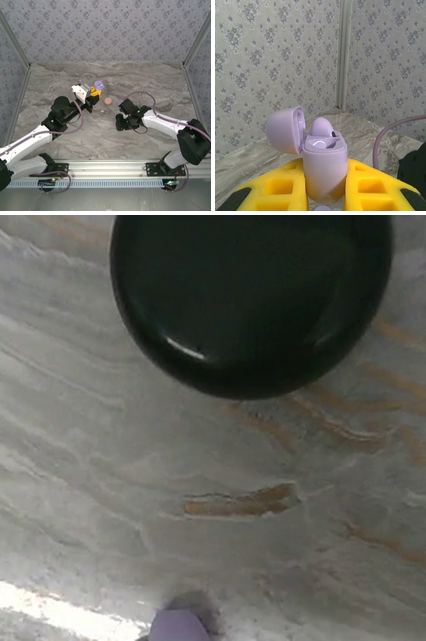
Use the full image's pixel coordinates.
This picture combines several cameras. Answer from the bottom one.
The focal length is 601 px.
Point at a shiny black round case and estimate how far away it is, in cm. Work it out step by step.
Position in the image: (250, 263)
Edges: (111, 273), (389, 273)
Apparent size = 389 − 111 = 278 px
Actual size ≈ 4.8 cm
Depth = focal length × actual size / apparent size = 601 × 4.8 / 278 = 10.4 cm
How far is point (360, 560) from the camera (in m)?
0.123
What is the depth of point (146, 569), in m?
0.135
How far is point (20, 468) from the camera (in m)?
0.137
